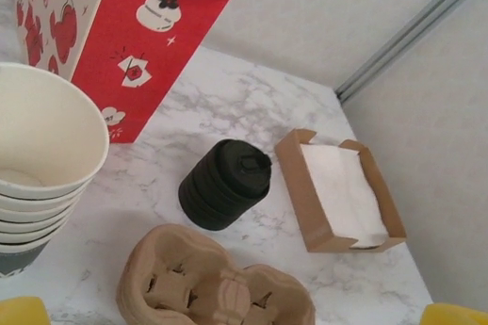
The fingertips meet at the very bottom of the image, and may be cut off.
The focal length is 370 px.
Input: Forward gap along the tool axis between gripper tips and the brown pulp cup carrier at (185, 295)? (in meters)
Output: 0.220 m ahead.
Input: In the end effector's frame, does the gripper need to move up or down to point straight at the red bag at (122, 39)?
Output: In the gripper's frame, the vertical direction toward the red bag at (122, 39) is up.
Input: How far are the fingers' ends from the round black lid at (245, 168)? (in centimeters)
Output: About 35.4 cm straight-line.
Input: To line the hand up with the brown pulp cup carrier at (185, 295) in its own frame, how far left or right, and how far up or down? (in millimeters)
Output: Go 52 mm to the left and 200 mm down.
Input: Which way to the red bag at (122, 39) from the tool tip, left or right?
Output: Pretty sure it's left.
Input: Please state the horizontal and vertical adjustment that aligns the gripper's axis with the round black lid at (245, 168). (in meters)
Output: To line the gripper up with the round black lid at (245, 168) in its own frame, it should move 0.011 m to the right and 0.107 m down.
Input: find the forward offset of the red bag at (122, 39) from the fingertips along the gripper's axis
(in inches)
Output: 11.6 in or so.
